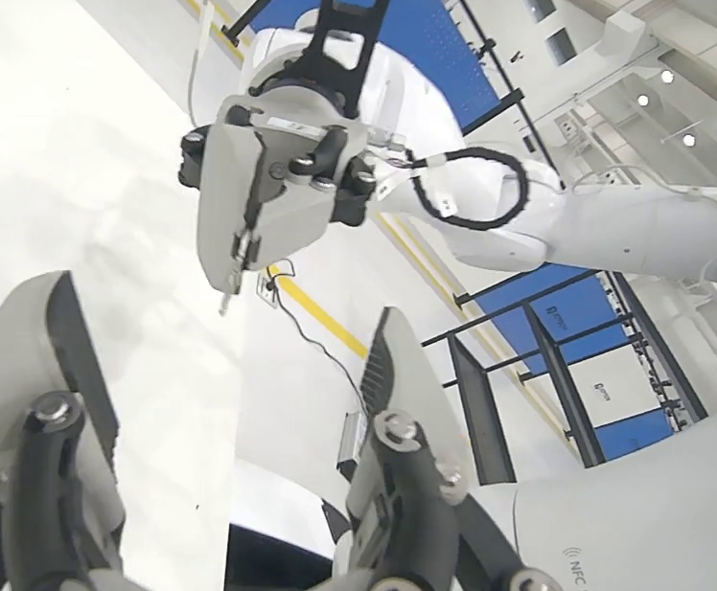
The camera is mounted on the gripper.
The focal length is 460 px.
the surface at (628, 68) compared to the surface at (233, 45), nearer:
The surface at (233, 45).
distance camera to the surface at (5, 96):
0.3 metres.
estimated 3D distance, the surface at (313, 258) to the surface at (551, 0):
4.9 metres.
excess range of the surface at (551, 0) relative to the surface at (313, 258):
3.1 metres.
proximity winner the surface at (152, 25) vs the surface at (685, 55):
The surface at (152, 25).
